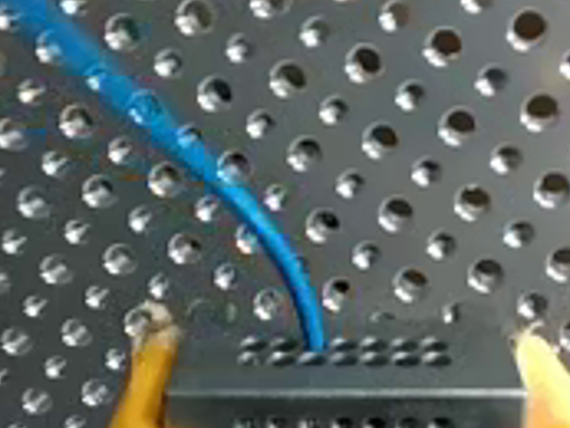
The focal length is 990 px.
(1) Does the connector at (x=344, y=380) or the point at (x=189, y=60) sit farther from the camera?
Solution: the point at (x=189, y=60)
(2) What's the straight distance from the point at (x=327, y=297) over to the connector at (x=344, y=380) in inches? Roughly is fine.
Solution: 6 inches
(3) How far does the point at (x=37, y=426) sit from the point at (x=84, y=291) in inches? Roughly is fine.
Solution: 2 inches
(4) How far into the scene is the point at (x=163, y=248), counting from the camera in inches? Roughly is fine.
Solution: 11 inches
(5) Estimate how far from the lens the point at (x=64, y=225) is. Measure in inches. Roughly is fine.
Solution: 11 inches
(6) Checking: how far is the point at (x=327, y=297) from my camera right now in inches? Roughly is fine.
Solution: 11 inches
(7) Work out how far the point at (x=37, y=426) is from the camera's viewpoint. Measure in inches. Roughly is fine.
Solution: 12 inches
